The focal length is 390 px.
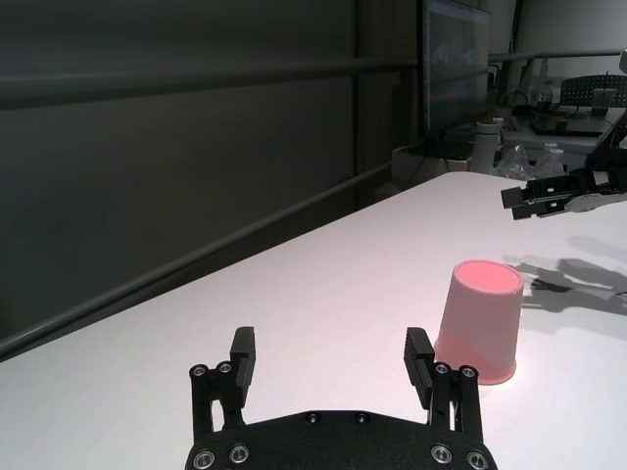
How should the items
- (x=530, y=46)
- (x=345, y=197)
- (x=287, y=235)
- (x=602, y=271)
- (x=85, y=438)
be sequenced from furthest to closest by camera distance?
(x=530, y=46) → (x=345, y=197) → (x=287, y=235) → (x=602, y=271) → (x=85, y=438)

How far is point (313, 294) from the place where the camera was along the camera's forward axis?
43.7 cm

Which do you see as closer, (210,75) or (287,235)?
(210,75)

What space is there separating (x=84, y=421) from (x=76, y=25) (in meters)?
0.713

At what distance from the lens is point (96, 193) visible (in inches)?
30.86

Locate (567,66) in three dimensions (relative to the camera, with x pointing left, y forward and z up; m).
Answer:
(-1.886, 2.786, 1.234)

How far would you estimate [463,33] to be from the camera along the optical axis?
117.6cm

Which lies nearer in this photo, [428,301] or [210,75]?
[428,301]

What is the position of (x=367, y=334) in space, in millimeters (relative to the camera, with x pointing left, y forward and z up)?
(-55, 370, -96)

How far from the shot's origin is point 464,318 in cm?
23.6

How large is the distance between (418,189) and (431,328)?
1.484 ft

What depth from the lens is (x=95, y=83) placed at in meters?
0.546

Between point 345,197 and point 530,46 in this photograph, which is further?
point 530,46

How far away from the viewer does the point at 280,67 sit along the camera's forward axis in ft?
2.727

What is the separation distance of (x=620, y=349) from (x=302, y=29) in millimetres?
1120

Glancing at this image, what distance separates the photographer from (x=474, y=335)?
9.37 inches

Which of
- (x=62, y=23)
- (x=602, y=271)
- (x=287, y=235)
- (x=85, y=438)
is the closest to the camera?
(x=85, y=438)

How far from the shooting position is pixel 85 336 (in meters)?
0.377

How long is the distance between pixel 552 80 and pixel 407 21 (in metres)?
1.953

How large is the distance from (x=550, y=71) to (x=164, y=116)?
10.176 feet

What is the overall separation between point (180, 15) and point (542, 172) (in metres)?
1.009

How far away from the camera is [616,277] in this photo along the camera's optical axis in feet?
1.451

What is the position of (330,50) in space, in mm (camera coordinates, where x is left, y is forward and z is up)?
(-67, 1266, 610)
